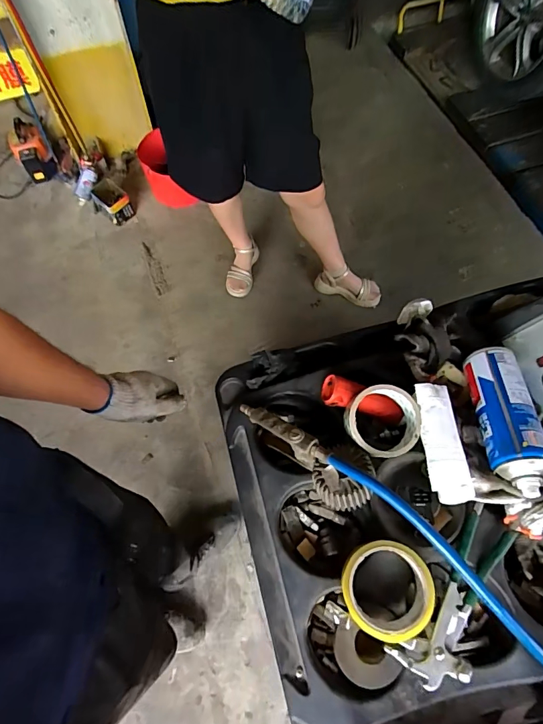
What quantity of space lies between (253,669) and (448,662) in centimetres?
85.8

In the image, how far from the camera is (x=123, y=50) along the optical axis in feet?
4.99

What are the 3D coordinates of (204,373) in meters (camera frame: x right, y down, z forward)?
(-0.246, 0.040, 1.550)

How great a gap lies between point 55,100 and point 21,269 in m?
0.73

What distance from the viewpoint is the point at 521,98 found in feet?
6.49

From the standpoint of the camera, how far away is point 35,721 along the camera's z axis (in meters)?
0.29

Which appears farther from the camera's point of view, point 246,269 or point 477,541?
point 246,269

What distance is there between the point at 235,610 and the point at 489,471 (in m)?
0.95

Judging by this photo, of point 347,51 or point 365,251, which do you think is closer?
point 365,251

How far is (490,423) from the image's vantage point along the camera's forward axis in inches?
20.18

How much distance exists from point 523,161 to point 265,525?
7.511 feet

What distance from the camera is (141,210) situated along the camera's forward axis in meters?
1.90

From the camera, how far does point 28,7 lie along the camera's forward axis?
5.110 feet

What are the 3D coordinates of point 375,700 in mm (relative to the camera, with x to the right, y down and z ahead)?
(113, 367, 460)

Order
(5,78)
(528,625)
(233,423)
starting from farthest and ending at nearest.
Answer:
(5,78) > (233,423) > (528,625)

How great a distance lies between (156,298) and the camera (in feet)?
5.49

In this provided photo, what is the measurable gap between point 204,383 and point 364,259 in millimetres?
835

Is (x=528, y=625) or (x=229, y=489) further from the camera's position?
(x=229, y=489)

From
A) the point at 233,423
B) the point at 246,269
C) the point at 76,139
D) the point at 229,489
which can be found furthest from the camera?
the point at 76,139

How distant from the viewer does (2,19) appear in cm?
167.6

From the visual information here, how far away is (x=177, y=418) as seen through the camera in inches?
55.97

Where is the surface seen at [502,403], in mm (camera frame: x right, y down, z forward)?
(279, 51, 512)

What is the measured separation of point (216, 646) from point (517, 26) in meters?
2.69
